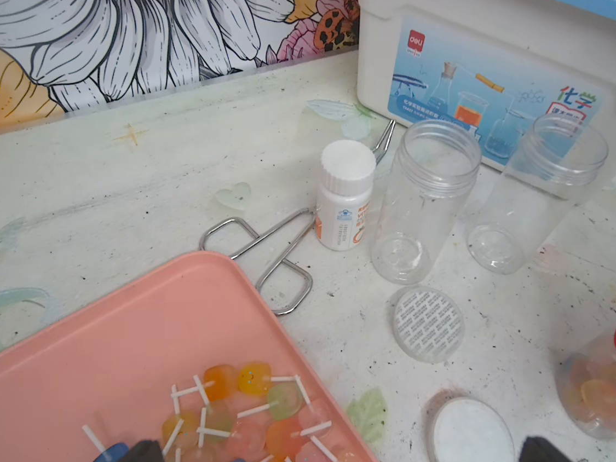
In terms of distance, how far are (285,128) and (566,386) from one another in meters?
0.352

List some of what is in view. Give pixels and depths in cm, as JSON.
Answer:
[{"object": "jar", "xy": [579, 422], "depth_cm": 23.3}, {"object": "pink tray", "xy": [1, 419], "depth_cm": 24.6}]

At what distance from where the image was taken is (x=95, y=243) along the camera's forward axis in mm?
334

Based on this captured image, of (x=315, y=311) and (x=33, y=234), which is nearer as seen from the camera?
(x=315, y=311)

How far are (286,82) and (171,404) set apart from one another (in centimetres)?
36.8

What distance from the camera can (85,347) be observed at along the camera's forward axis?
10.79 inches

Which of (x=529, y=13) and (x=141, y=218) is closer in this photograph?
(x=529, y=13)

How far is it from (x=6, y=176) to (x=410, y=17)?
39.8cm

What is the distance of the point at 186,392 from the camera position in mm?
247

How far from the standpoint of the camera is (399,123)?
0.428 m

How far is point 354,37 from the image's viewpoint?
1.864ft

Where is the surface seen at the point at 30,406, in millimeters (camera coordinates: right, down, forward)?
(-176, 107, 251)

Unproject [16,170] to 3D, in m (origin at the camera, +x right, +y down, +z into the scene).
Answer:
(-0.272, -0.051, 0.383)

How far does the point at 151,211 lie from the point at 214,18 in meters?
0.250

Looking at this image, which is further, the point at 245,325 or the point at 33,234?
the point at 33,234

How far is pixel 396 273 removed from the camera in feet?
0.988

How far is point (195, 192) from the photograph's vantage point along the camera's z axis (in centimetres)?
36.9

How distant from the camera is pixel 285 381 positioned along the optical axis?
0.255m
